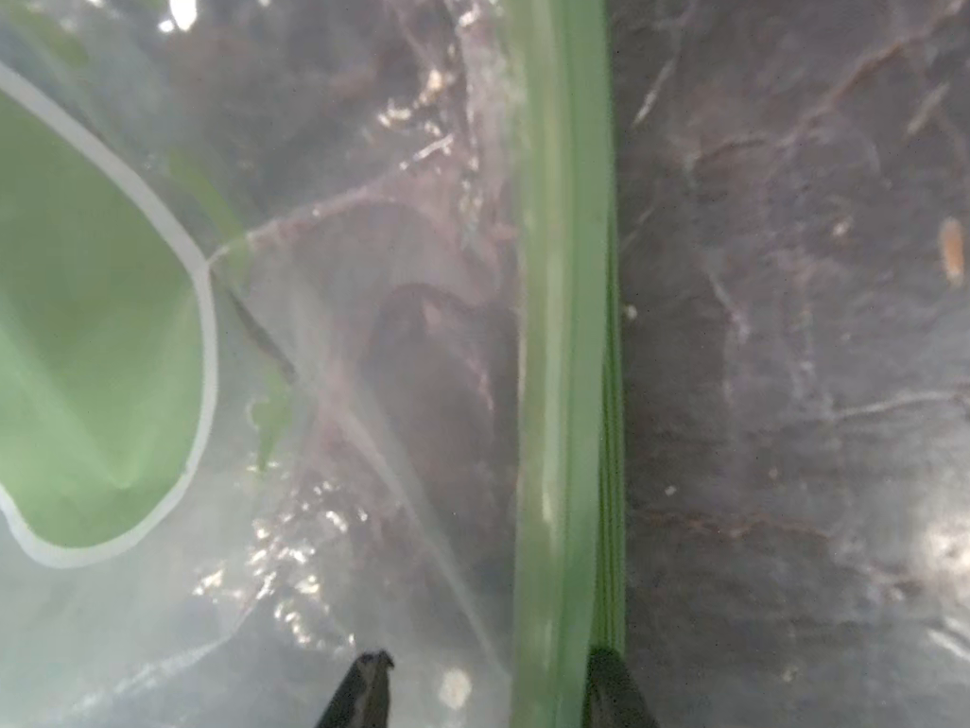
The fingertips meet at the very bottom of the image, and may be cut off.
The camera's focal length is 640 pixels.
1. how far sideways is the green zipper near 580,582 from the tool tip
Use metres.
Right by 0.014 metres.
2. Teleop check: in the wrist view, should I jog up or down to line up with the green zipper near 580,582, and how far? Use metres.
Up by 0.019 metres.
3. What's the camera's distance to the green zipper near 580,582?
1) 0.366 metres 2) 0.044 metres 3) 0.180 metres 4) 0.089 metres
4
